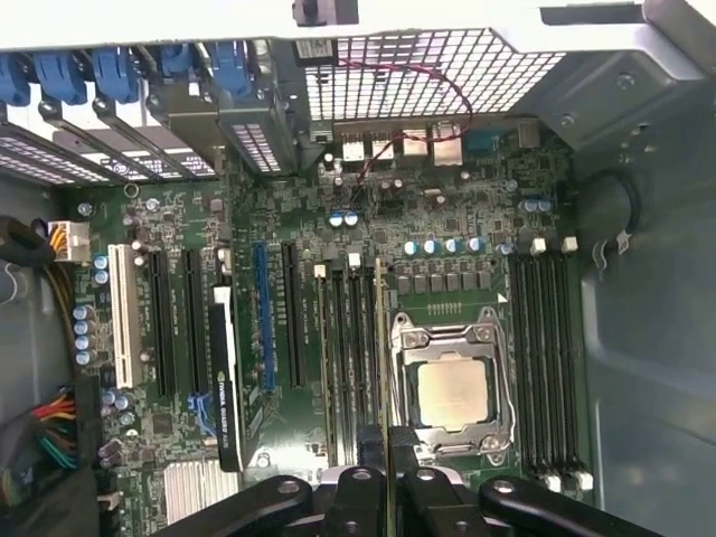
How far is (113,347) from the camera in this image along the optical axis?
0.892ft

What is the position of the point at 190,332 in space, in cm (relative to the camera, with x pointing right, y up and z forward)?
(-10.2, -3.6, 27.4)

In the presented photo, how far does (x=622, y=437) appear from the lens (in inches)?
10.15

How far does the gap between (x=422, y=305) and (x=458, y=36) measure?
16.0 cm

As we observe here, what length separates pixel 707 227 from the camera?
0.191 meters

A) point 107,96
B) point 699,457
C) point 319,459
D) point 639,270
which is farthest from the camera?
point 319,459

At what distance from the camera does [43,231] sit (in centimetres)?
25.2

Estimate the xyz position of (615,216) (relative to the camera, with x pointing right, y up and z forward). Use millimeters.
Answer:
(148, 33, 250)

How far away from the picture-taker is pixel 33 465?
0.740 feet

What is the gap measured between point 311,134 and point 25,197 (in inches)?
6.46

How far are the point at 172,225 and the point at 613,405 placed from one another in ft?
0.956

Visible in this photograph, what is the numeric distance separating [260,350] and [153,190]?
12.2cm

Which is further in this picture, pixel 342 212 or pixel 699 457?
pixel 342 212

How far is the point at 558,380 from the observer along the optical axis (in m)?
0.285

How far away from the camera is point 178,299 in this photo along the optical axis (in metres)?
0.275

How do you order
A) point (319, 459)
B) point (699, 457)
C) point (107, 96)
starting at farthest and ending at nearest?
point (319, 459)
point (699, 457)
point (107, 96)

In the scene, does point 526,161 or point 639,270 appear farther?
point 526,161

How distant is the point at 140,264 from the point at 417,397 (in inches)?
7.38

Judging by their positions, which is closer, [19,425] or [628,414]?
[19,425]

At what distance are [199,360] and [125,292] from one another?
0.195 ft

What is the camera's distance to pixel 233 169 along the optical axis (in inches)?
8.56

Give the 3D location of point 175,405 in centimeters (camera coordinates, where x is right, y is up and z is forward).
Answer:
(-11.3, -8.1, 27.5)

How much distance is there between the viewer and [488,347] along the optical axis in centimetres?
27.9
